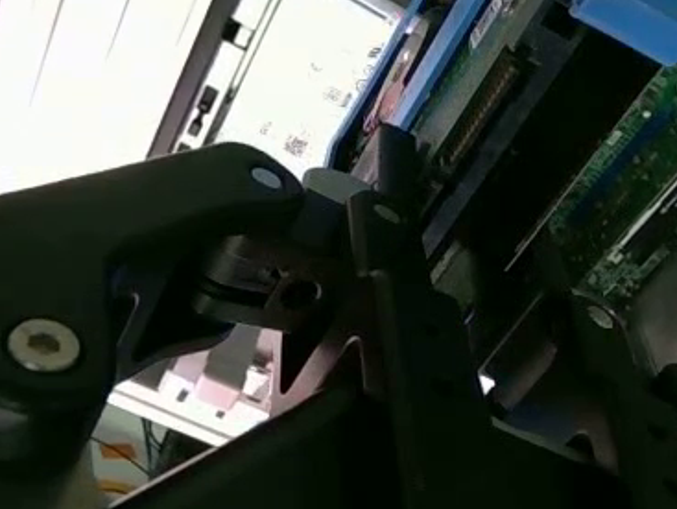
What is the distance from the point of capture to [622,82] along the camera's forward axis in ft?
0.386

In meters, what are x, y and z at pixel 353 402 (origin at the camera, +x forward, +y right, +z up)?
(0.086, 0.002, -0.017)

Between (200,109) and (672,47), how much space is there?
0.264 metres

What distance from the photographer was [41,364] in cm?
7.0

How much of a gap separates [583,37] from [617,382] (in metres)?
0.057

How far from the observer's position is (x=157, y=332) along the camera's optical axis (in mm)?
109

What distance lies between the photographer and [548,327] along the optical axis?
11.9 cm

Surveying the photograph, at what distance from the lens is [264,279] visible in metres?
0.114

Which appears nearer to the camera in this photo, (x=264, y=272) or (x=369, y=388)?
(x=369, y=388)

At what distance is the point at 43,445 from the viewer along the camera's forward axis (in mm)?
70

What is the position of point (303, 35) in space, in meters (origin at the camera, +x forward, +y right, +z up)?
(0.331, -0.015, 0.099)

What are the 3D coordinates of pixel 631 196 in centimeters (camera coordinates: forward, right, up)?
(45.5, 18.8, 3.7)

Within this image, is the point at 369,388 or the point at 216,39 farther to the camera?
the point at 216,39

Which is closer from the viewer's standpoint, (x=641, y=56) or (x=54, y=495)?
(x=54, y=495)

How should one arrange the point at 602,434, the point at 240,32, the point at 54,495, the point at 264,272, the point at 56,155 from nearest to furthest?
the point at 54,495, the point at 602,434, the point at 264,272, the point at 240,32, the point at 56,155

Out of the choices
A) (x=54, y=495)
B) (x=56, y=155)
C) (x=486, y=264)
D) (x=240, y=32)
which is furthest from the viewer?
(x=56, y=155)

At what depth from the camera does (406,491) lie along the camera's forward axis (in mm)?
69

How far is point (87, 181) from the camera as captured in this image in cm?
9.5

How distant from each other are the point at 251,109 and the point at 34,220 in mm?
278

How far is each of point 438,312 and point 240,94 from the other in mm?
275

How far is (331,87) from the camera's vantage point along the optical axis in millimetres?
344

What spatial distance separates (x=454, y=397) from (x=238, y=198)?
0.042m

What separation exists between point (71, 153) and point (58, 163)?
0.050 ft
